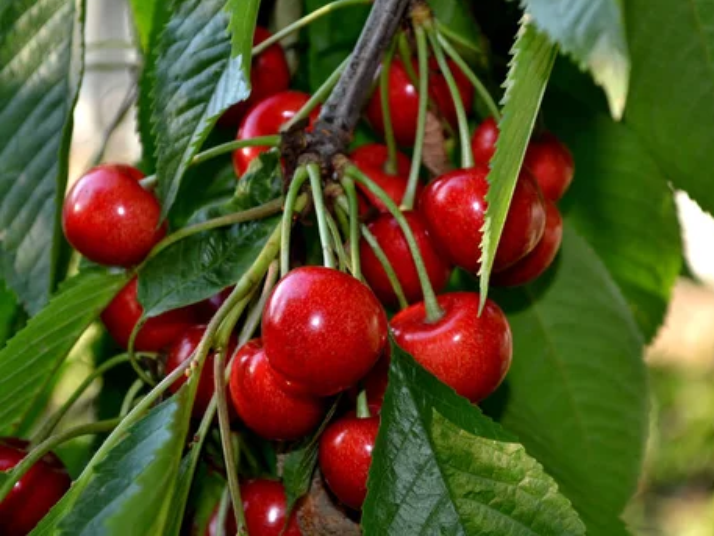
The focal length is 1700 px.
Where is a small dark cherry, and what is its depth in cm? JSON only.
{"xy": [467, 217], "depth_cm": 30.5}
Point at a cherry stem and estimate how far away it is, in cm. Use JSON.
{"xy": [421, 119], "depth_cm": 32.8}
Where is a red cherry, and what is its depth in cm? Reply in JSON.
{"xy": [324, 328], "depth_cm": 27.8}
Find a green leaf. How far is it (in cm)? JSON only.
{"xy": [513, 136], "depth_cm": 27.3}
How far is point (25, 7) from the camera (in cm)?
36.8
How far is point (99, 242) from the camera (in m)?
0.318
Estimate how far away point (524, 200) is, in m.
0.307
